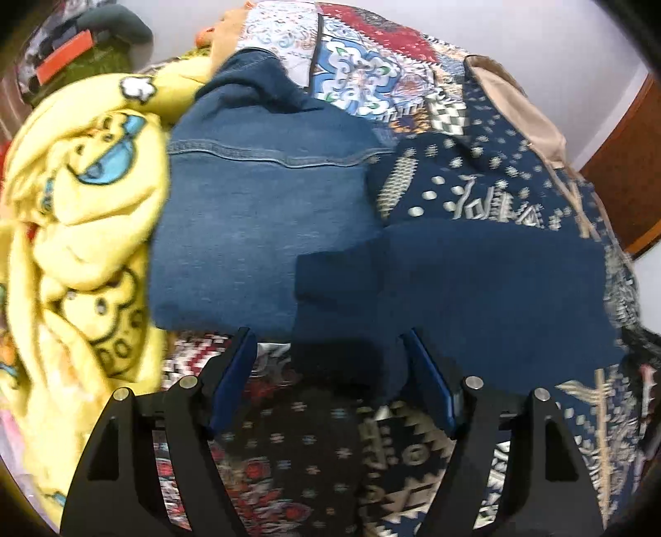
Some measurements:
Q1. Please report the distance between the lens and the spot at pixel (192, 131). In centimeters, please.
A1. 16.2cm

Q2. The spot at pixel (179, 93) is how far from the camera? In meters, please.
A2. 0.169m

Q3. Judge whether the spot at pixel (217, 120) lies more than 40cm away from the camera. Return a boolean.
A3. False

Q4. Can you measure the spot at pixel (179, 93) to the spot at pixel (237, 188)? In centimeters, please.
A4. 14.0cm

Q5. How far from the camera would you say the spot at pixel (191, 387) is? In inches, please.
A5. 2.6in

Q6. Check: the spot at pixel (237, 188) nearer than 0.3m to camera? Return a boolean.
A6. True

